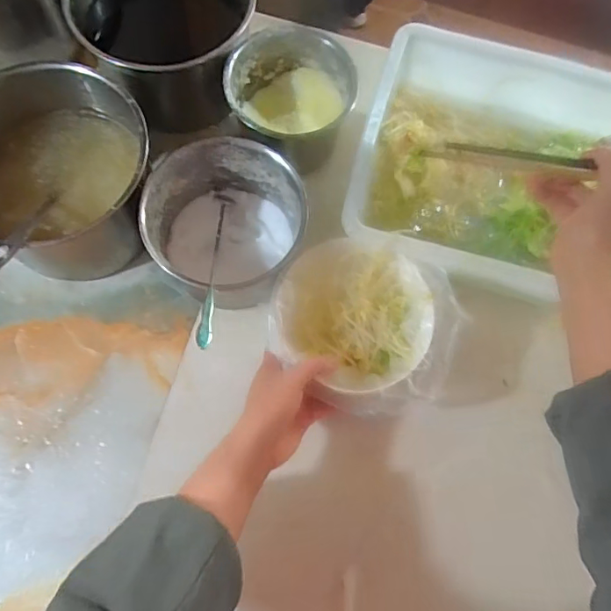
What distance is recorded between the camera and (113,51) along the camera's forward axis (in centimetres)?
70.4

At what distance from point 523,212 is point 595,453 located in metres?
0.310

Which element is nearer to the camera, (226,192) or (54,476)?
(54,476)

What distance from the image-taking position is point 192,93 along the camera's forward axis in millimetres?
624

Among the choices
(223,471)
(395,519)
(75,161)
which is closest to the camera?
(223,471)

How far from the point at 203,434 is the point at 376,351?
0.199 m

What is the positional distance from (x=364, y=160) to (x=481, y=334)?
22.6 cm

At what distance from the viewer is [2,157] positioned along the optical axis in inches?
22.21

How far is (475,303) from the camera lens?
56.9cm

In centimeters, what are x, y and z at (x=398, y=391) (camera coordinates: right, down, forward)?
(8.6, 7.9, 47.6)

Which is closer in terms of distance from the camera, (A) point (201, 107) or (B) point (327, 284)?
(B) point (327, 284)

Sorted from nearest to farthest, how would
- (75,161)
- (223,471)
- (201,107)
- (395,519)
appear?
(223,471), (395,519), (75,161), (201,107)

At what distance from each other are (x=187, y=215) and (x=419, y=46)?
1.088 feet

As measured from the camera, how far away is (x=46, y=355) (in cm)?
55.7

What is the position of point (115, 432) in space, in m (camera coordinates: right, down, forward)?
(-0.197, 0.131, 0.534)

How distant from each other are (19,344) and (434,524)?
1.563 feet

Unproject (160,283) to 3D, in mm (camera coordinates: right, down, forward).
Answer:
(-162, -24, 575)

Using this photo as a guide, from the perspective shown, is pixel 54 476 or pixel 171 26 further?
pixel 171 26

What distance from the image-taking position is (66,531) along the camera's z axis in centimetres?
50.7

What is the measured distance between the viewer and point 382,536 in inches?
20.20

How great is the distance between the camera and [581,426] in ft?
1.181

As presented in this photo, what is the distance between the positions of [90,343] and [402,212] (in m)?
0.376

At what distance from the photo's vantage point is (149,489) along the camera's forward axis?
518mm
